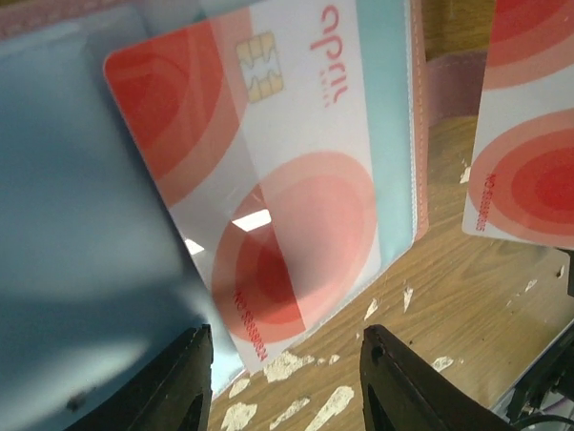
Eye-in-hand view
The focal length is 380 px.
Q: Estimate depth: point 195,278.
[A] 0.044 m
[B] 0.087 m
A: [B] 0.087 m
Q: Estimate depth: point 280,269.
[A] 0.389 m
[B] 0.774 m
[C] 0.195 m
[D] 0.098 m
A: [D] 0.098 m
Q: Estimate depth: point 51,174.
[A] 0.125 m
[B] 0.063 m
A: [B] 0.063 m
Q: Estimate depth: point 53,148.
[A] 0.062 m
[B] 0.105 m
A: [A] 0.062 m
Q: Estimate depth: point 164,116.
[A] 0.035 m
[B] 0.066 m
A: [B] 0.066 m
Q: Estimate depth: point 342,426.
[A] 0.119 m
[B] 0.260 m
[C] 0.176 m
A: [C] 0.176 m
